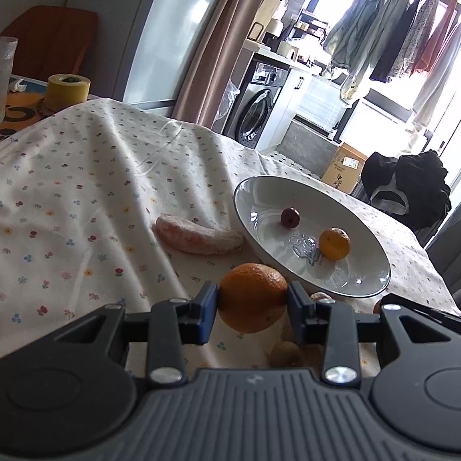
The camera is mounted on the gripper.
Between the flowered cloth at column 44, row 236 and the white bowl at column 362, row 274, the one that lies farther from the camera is the white bowl.
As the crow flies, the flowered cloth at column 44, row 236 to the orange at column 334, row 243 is 12 inches.
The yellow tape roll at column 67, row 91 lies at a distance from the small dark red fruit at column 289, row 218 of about 16 inches.
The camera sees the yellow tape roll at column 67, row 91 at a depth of 15 inches.
